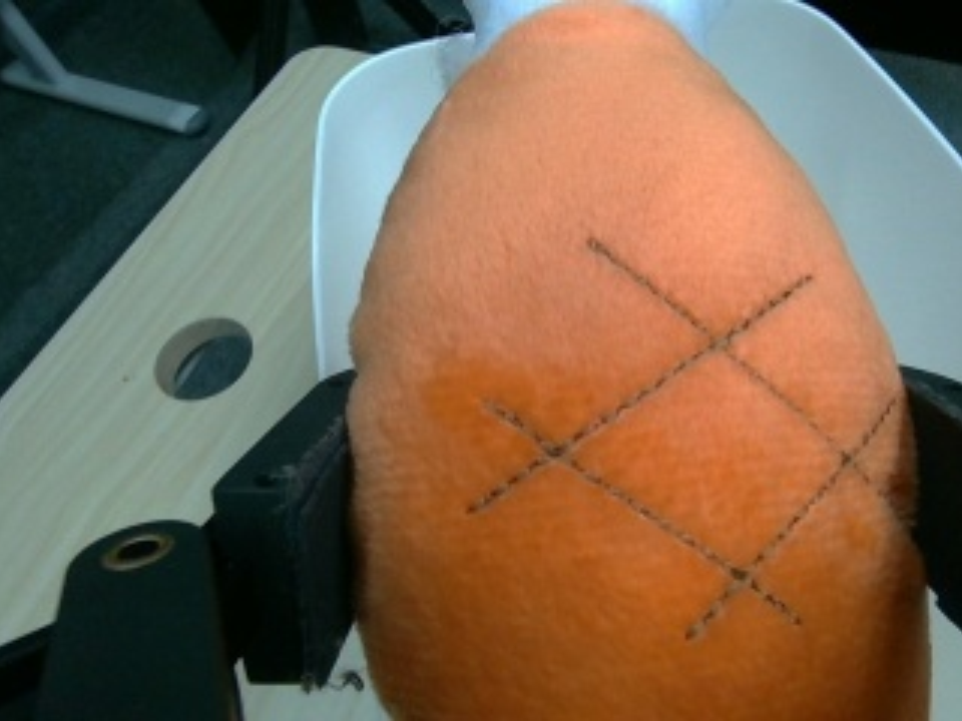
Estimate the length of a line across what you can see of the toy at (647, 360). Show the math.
Real size ≈ 6.6 cm
Edge pixels: (353, 360), (897, 360)
Apparent size = 897 − 353 = 544 px
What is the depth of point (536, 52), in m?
0.081
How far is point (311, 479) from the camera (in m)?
0.067
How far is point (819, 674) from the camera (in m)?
0.070
